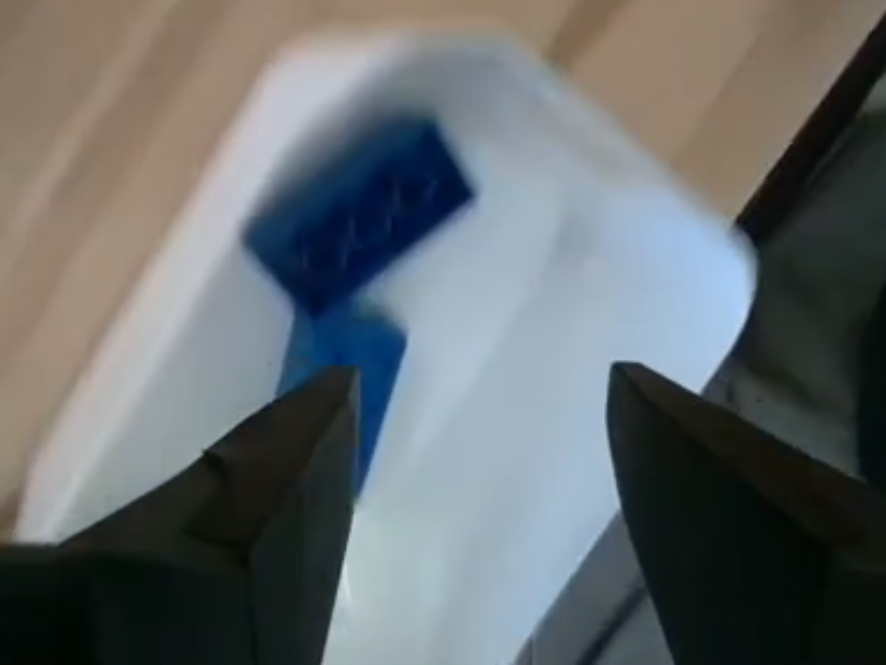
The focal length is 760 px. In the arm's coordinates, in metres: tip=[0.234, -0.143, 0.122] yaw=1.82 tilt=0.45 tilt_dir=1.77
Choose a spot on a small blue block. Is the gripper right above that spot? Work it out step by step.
Small blue block: pixel (352, 340)
Going straight down, the gripper lands at: (262, 184)
Offset right in the image: about 0.020 m
Offset up in the image: about -0.050 m
Image right, in the arm's axes = (cos(yaw), sin(yaw)) = (cos(1.82), sin(1.82)) = (-0.247, 0.969)
Image up, in the arm's axes = (-sin(yaw), cos(yaw)) = (-0.969, -0.247)
Move = offset right * image right + offset up * image up = 0.020 * (-0.247, 0.969) + (-0.050) * (-0.969, -0.247) = (0.044, 0.032) m
New position = tip + move = (0.234, -0.143) + (0.044, 0.032) = (0.278, -0.111) m
Length of the move = sqrt(0.044^2 + 0.032^2) = 0.054 m
Lined up (within 0.02 m)? 0.054 >= 0.02, so no
